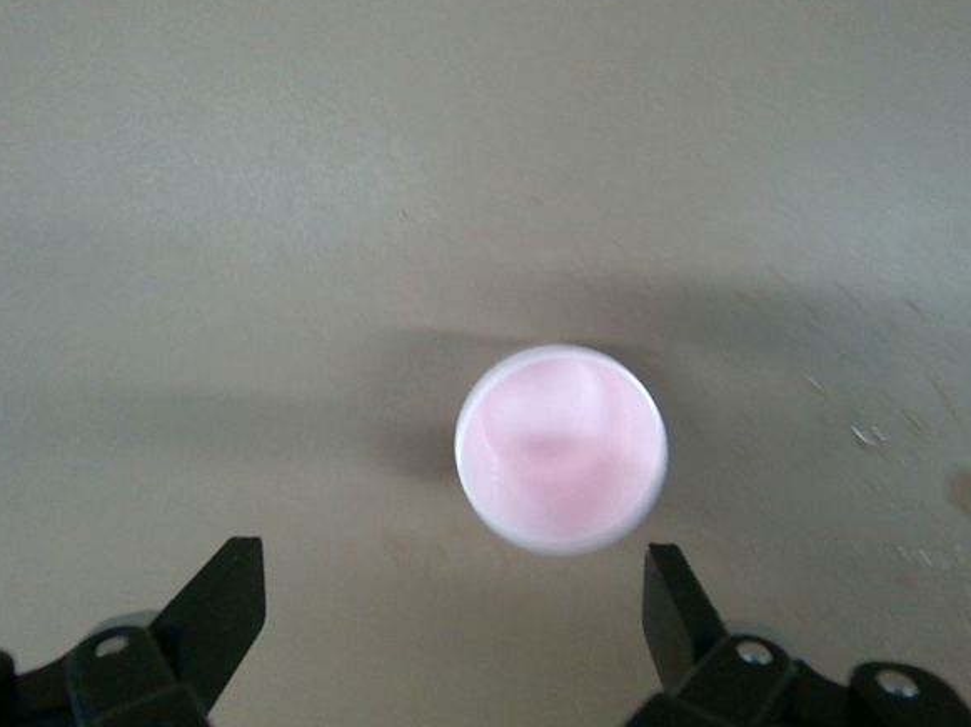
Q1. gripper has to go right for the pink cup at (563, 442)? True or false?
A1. true

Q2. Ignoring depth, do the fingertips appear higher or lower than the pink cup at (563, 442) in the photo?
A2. lower

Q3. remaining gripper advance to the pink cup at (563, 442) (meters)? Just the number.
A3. 0.156

